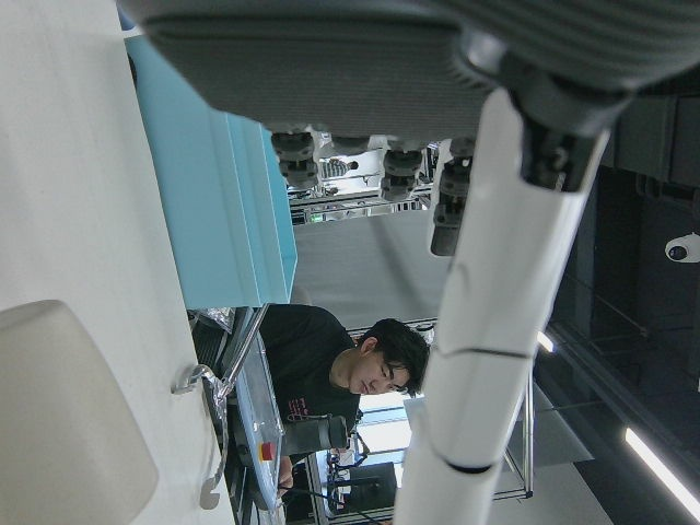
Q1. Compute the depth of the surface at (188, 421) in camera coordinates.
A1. 21.8 in.

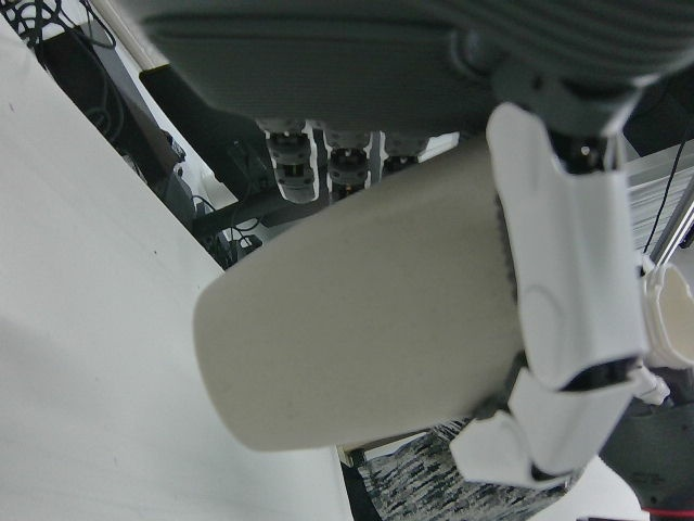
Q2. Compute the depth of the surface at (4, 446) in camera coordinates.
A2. 12.5 in.

